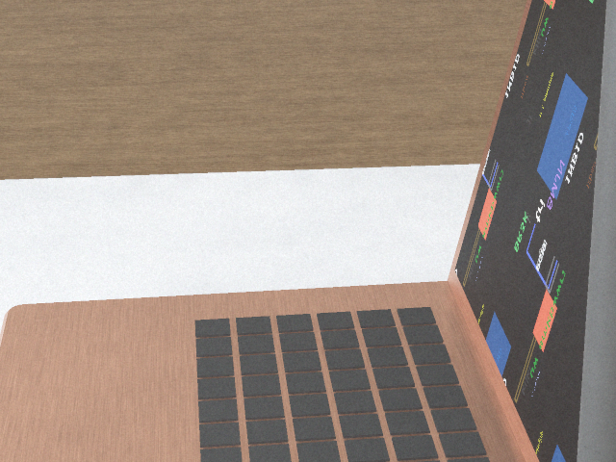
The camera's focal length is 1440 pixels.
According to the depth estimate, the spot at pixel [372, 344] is 64.6cm from the camera.
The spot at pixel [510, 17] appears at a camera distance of 368.8cm.
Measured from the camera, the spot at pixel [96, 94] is 315.2cm away.
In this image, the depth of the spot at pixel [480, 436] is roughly 57.4cm.
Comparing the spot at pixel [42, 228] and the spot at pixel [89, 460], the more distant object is the spot at pixel [42, 228].
